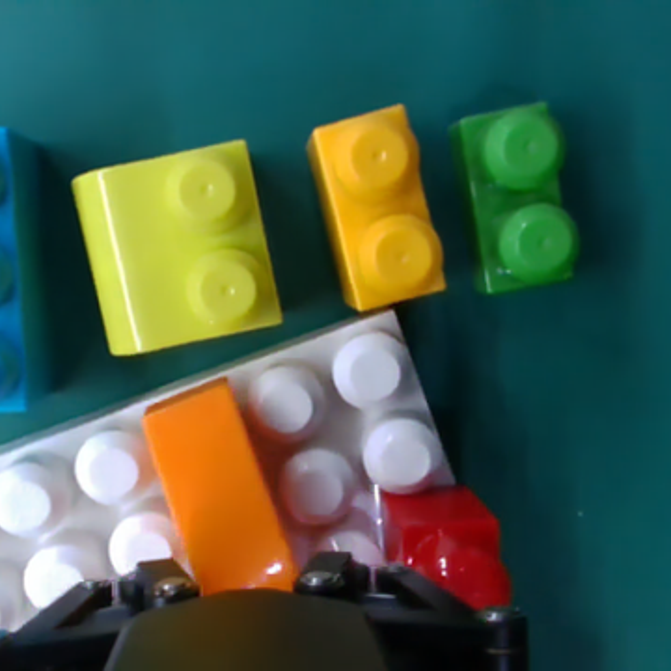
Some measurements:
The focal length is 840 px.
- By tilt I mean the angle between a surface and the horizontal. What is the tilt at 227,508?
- 7°
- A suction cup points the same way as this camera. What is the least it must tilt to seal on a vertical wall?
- 82°
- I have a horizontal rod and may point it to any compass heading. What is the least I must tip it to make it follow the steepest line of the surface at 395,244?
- 2°
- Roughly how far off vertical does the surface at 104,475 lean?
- 84°
